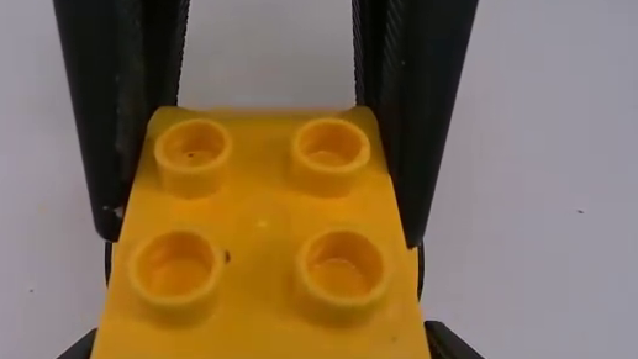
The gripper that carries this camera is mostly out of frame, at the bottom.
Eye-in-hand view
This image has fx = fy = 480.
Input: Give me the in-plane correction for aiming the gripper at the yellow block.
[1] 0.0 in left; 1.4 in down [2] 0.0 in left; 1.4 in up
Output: [2]
